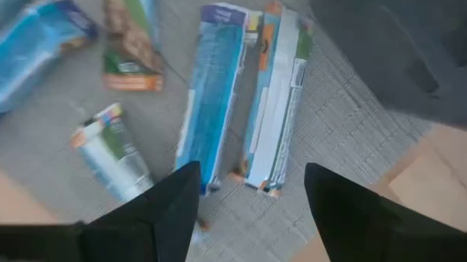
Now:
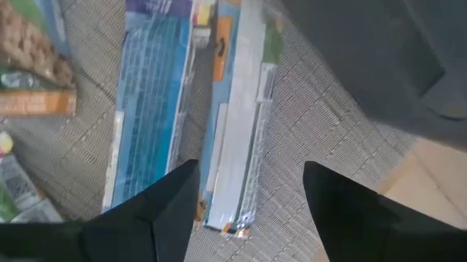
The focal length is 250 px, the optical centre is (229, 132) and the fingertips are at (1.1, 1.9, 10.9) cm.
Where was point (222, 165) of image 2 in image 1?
[261, 134]
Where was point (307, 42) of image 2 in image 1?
[332, 44]
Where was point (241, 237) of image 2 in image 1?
[273, 196]
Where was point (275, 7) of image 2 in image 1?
[307, 16]
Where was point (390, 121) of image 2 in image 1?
[401, 108]
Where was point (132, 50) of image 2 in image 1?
[203, 48]
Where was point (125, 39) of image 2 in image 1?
[199, 40]
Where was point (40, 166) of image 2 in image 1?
[136, 126]
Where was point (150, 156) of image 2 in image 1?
[212, 121]
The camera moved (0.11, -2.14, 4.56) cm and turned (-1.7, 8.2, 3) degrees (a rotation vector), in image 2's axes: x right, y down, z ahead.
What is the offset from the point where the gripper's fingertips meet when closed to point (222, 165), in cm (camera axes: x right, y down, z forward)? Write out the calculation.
Same point in image 1: (261, 134)
Lens distortion: small
With the camera's turn undone = (261, 134) rotated by (1.7, -8.2, -3) degrees = (225, 126)
Disparity in y = 126 - 165 = -39 px
Pixels from centre = 126 - 132 = -6 px
Depth = (focal length * move down - pixels from centre * move ahead) / disparity = (250 * (-2.14) - (-6) * 4.56) / (-39) = (-535 - (-27.36)) / (-39) = -507.64 / (-39) = 13.0 cm
Right of the camera = (x - centre x) * depth / focal length = (222 - 229) * 13.0 / 250 = -0.4 cm
Down from the camera = (y - centre y) * depth / focal length = (165 - 132) * 13.0 / 250 = 1.7 cm
From the fingertips = (right, down, depth) - fingertips = (-0.4, 1.7, 13.0) - (1.1, 1.9, 10.9) = (-1.5, -0.2, 2.1) cm
Between the fingers? no
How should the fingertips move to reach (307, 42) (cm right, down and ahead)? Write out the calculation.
Same point in image 1: (332, 44)
Lens distortion: small, but the point shifts too little to triangulate reliably
Depth by eye ≈ 13.9 cm
Right of the camera = (x - centre x) * depth / focal length = (307 - 229) * 13.9 / 250 = 4.3 cm
Down from the camera = (y - centre y) * depth / focal length = (42 - 132) * 13.9 / 250 = -5.0 cm
From the fingertips = (right, down, depth) - fingertips = (4.3, -5.0, 13.9) - (1.1, 1.9, 10.9) = (3.2, -6.9, 3.0) cm
Between the fingers? no
